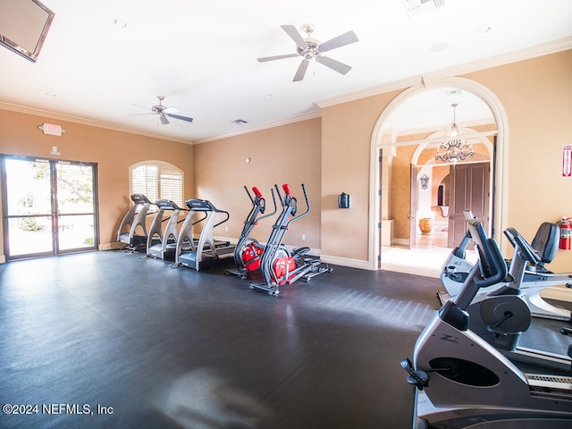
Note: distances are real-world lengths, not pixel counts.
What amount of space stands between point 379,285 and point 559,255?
244 cm

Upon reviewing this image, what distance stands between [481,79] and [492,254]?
152 inches

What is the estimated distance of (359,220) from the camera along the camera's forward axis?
5.21 metres

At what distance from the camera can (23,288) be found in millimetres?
4039

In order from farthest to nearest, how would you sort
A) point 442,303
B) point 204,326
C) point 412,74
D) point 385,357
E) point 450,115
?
point 450,115
point 412,74
point 442,303
point 204,326
point 385,357

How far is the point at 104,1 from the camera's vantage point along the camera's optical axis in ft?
9.04

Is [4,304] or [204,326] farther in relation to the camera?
[4,304]

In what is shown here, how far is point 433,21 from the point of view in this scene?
3.09 meters

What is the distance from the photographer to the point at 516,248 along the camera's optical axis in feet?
8.25

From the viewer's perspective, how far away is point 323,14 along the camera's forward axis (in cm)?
300

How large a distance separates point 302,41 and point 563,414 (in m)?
3.67

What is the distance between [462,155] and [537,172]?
9.79ft

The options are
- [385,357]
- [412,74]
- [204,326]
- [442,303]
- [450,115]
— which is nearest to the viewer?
[385,357]

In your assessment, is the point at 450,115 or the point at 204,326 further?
the point at 450,115

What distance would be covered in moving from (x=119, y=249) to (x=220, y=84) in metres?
5.39

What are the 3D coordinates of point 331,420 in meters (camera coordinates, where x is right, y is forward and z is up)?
(0.28, 1.62, -1.29)

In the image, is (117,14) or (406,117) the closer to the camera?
(117,14)

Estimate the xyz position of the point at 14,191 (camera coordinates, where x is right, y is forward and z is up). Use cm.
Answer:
(-611, 582, 51)

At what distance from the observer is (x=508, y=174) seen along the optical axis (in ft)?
12.6

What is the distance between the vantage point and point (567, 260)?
11.7ft

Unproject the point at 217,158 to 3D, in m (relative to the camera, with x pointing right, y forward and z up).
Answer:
(-2.26, 8.52, 1.84)

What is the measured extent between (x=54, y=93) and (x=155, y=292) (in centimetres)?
458

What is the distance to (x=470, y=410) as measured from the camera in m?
1.49
